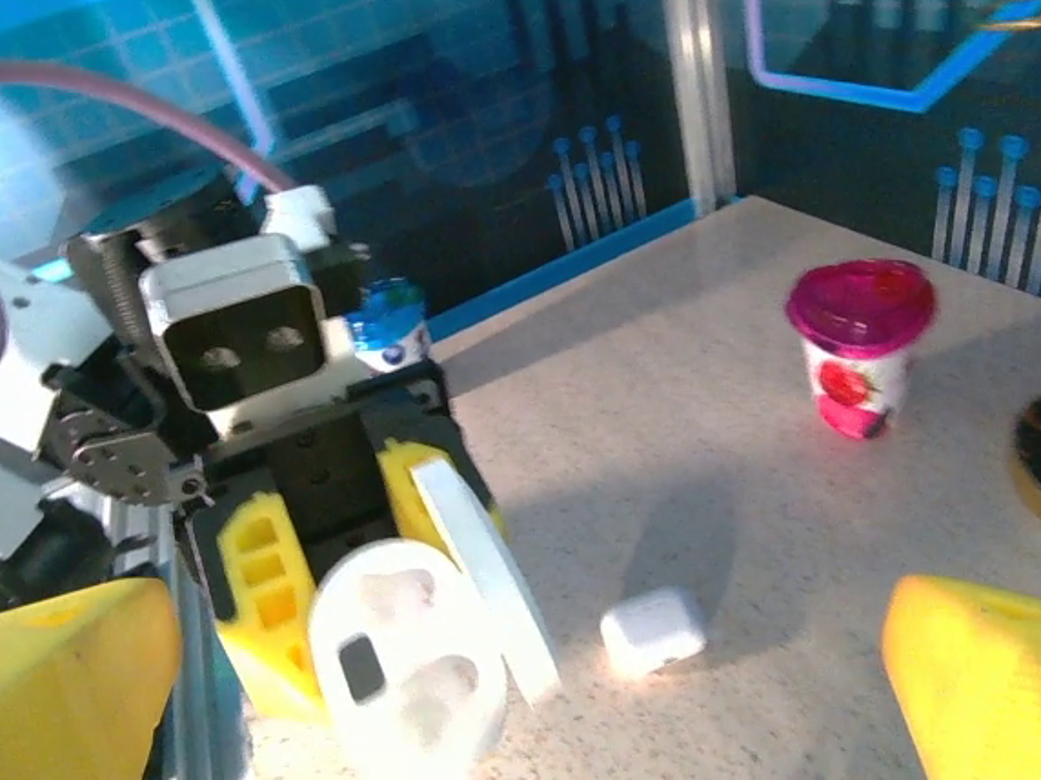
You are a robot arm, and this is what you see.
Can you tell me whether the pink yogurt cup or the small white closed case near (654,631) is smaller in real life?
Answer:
The small white closed case
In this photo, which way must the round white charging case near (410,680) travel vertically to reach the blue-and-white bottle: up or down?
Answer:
Up
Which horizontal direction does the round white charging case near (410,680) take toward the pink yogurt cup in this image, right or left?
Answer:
Right
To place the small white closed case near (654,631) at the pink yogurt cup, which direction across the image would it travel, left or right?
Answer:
Right
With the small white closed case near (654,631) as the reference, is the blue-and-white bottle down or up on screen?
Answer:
Up
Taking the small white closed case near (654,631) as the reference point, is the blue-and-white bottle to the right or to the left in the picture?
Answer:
Left
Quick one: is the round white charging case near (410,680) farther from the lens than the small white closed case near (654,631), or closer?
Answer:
Closer
